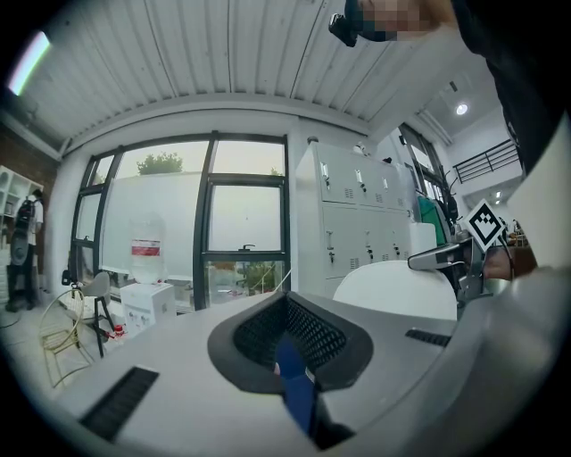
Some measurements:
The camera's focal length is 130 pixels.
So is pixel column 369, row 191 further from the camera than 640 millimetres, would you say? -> yes
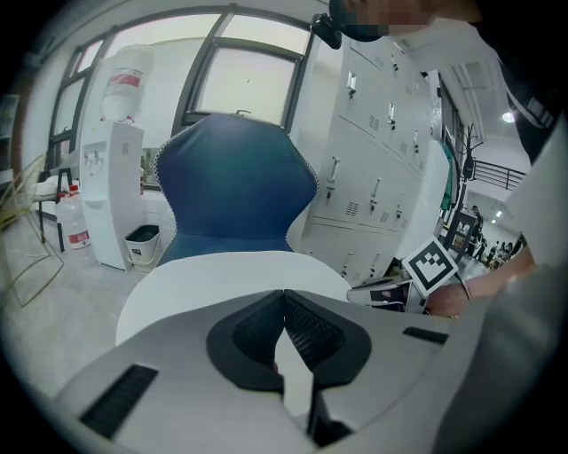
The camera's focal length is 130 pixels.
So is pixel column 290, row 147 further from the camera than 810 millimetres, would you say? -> no
